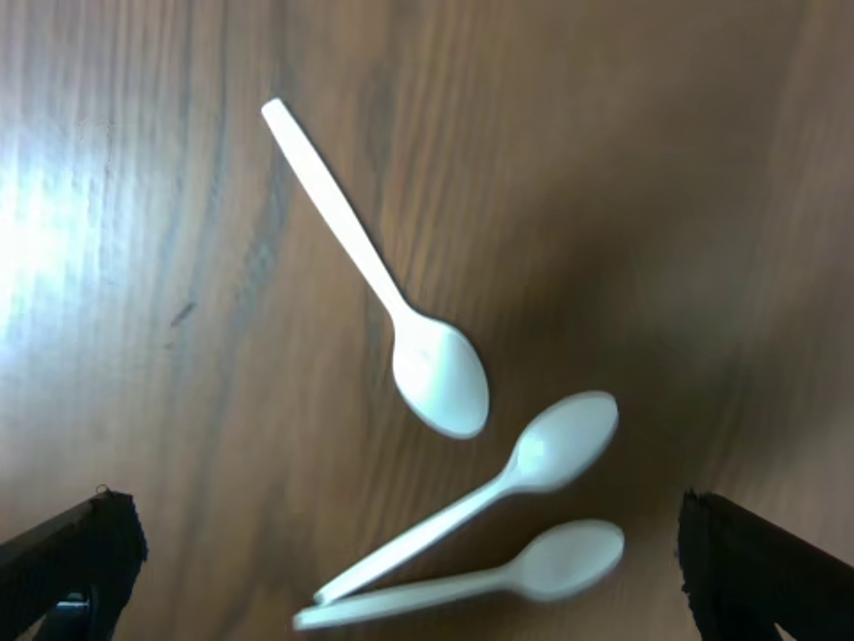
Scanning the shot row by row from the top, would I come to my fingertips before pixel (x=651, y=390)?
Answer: no
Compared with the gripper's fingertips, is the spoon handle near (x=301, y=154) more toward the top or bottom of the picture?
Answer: top
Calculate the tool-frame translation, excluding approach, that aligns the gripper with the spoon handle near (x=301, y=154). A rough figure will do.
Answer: 40 millimetres to the left, then 30 millimetres up
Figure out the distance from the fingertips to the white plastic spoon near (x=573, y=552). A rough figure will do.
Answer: 231 millimetres
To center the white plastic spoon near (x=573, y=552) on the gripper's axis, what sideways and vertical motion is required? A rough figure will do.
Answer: 87 millimetres to the right, then 162 millimetres down
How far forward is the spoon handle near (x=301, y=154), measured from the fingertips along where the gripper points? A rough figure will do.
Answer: 167 millimetres
